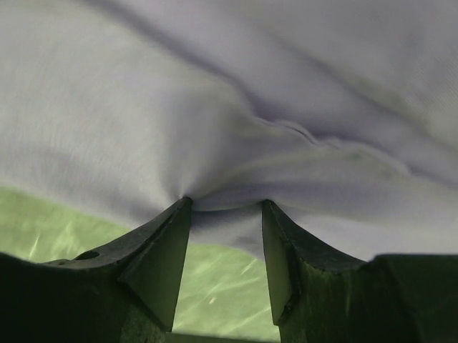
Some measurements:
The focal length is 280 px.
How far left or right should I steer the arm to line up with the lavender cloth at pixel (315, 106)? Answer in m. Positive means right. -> 0.043
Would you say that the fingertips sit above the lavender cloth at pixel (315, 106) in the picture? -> no
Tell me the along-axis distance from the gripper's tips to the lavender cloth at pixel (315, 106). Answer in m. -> 0.024
